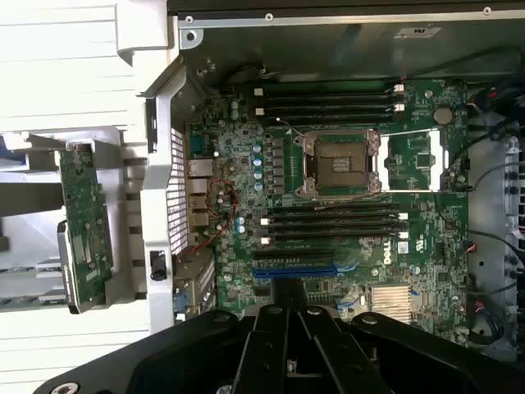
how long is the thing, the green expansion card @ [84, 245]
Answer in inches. 6.2 in
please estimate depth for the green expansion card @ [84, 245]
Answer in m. 0.318 m
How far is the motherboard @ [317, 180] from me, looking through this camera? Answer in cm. 35.5 cm
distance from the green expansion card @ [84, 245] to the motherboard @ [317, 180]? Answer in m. 0.249 m
